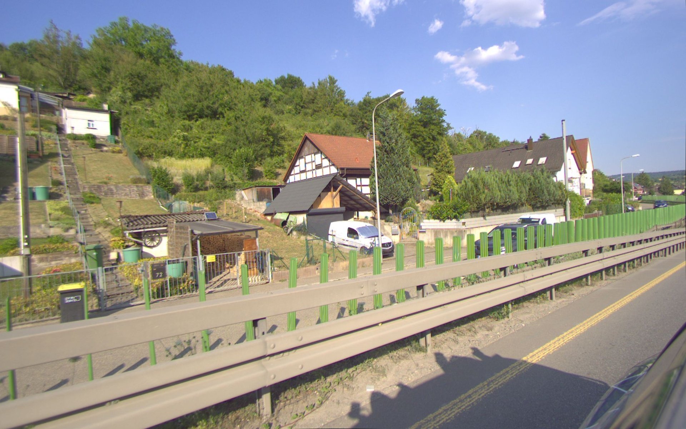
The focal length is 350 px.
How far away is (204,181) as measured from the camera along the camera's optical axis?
34.0 m

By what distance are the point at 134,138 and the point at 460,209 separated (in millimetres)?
33079

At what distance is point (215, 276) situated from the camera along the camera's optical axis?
47.3ft

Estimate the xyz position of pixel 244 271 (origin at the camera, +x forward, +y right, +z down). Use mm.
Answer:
(14204, -3762, 2353)

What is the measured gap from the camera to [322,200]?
23.2 metres

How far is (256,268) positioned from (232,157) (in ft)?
92.9

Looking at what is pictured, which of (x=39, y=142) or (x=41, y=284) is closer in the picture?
(x=41, y=284)

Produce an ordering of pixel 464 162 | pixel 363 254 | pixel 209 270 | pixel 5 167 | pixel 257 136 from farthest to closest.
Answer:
1. pixel 464 162
2. pixel 257 136
3. pixel 5 167
4. pixel 363 254
5. pixel 209 270

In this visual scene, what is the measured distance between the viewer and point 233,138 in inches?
1773

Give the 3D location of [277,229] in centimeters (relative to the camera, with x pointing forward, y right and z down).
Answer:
(2283, -393, 120)

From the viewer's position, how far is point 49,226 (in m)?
17.3

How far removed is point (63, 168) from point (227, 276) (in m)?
24.8

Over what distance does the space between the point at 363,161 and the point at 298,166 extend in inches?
289

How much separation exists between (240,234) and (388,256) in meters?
7.95

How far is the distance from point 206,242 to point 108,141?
3478 cm

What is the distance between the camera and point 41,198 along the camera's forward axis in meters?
23.5

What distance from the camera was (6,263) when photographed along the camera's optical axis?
13.1 metres

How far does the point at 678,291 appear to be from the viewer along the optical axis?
261 inches

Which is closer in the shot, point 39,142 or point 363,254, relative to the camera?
point 363,254

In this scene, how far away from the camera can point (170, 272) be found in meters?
12.6

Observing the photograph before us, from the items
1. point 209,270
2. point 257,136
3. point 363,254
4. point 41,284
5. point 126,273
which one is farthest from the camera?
point 257,136

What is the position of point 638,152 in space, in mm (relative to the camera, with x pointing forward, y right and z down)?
(43311, 36628, -6780)

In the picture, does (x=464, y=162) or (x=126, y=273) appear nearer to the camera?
(x=126, y=273)
